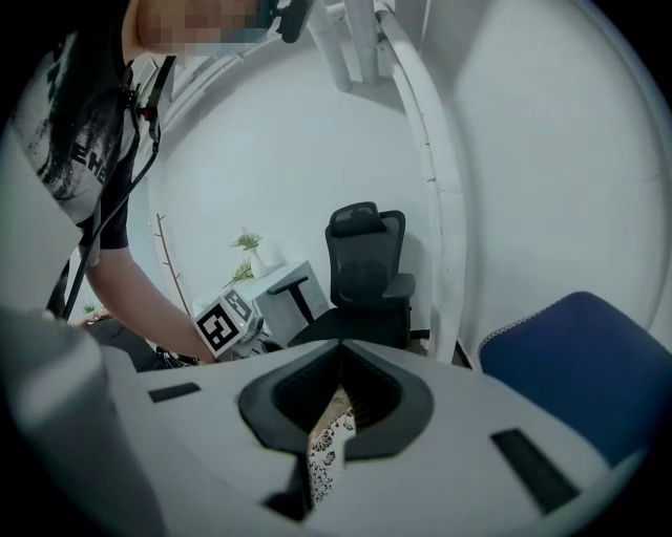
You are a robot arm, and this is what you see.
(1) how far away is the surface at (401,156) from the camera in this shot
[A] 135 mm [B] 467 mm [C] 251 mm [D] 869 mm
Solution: D
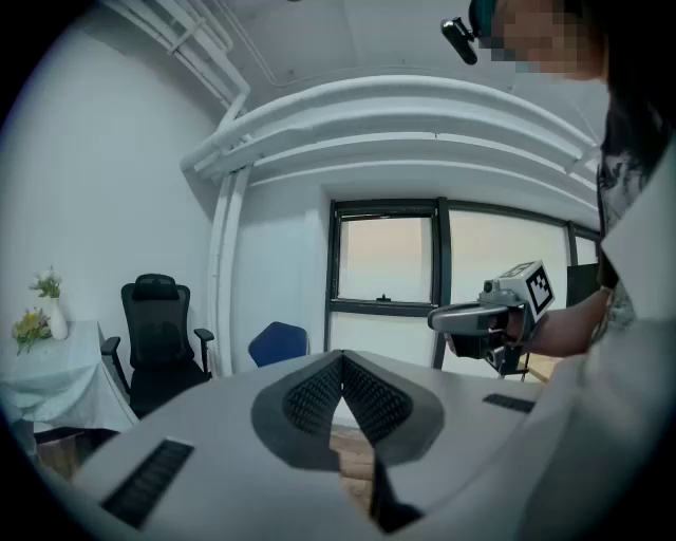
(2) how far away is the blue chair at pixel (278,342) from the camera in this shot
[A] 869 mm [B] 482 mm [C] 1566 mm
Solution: A
